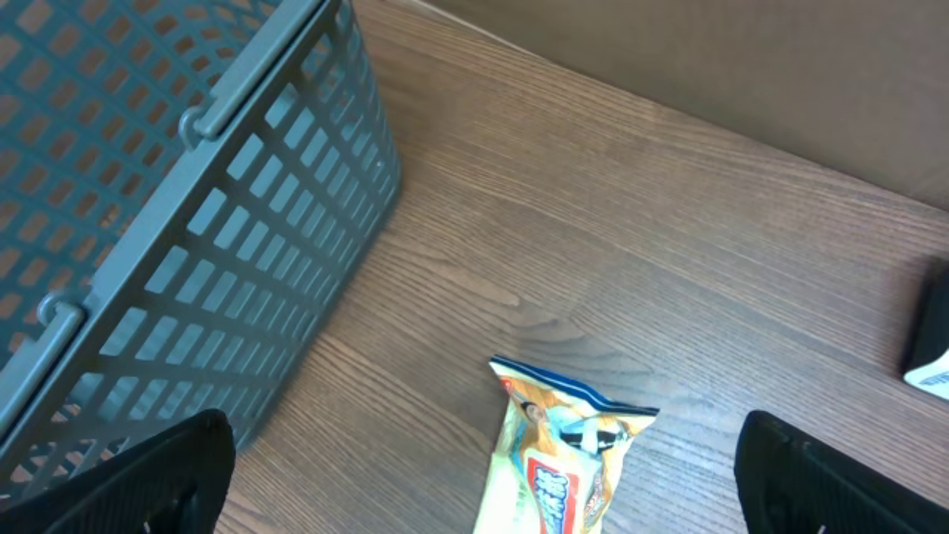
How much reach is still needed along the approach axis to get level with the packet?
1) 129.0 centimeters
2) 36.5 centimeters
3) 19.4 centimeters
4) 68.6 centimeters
3
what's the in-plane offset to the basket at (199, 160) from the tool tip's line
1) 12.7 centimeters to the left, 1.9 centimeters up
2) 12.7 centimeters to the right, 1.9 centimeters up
1
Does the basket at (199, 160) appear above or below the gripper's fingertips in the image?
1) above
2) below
1
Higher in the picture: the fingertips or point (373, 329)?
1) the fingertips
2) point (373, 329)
2
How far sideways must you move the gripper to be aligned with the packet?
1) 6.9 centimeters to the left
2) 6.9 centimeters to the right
2
